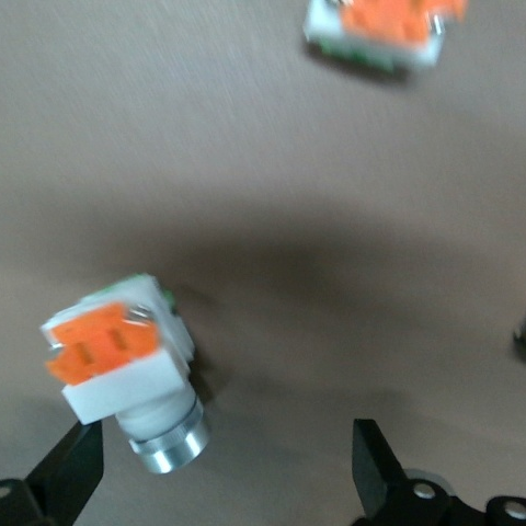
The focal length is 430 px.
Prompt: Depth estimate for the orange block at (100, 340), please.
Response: 5.0 in

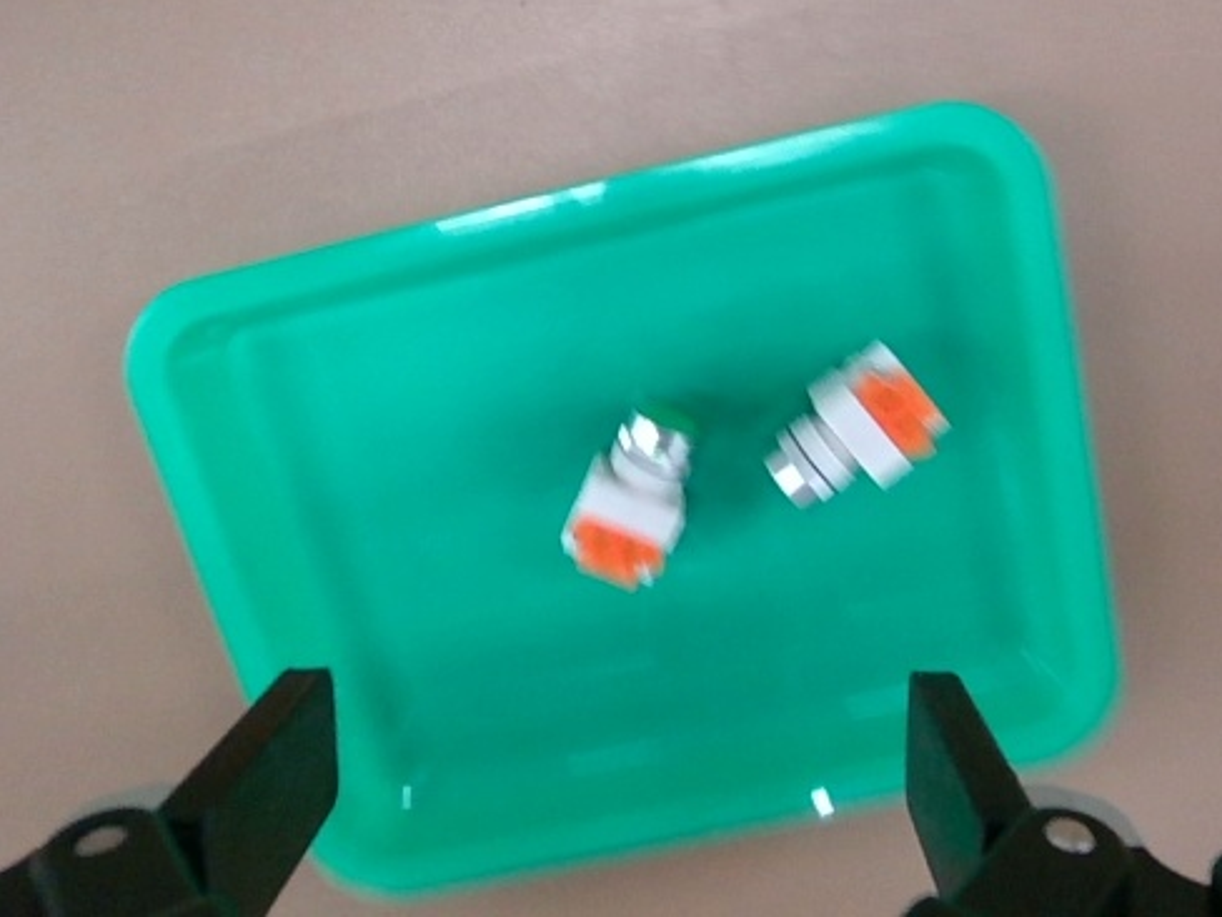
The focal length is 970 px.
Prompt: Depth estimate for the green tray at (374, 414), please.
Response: 14.8 in

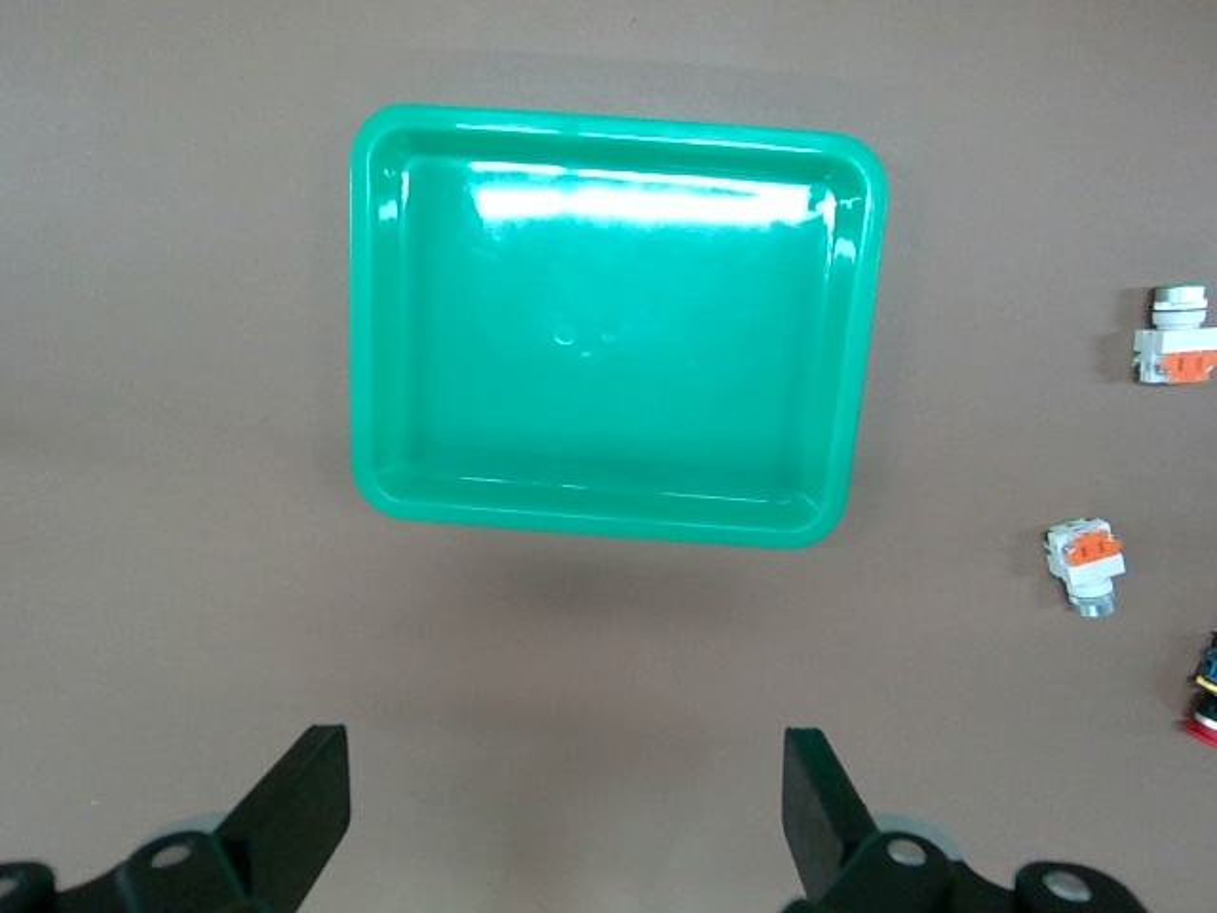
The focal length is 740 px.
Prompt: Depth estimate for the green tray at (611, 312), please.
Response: 19.5 in

